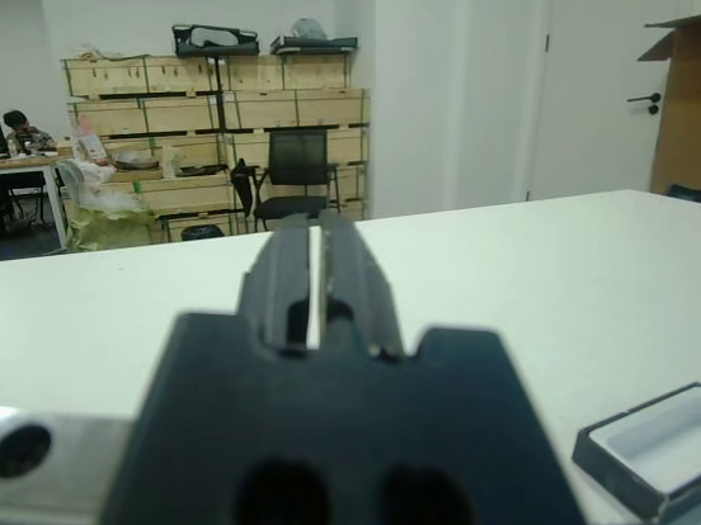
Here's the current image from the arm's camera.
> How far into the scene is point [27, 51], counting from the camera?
2.96 m.
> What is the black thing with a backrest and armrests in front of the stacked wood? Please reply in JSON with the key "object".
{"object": "office chair"}
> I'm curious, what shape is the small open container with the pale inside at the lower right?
Rectangular, like a shallow box
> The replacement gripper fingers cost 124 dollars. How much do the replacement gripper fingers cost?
The replacement gripper fingers cost 124 dollars.
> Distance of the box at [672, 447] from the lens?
0.22 m.
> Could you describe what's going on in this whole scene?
A dark gripper points out over a large white tabletop in a room with white walls. Beyond the table, long pale wooden crates are stacked against the wall behind a black chair, and a person sits at a desk on the far left. A white door and part of a brown cardboard box are visible on the right.
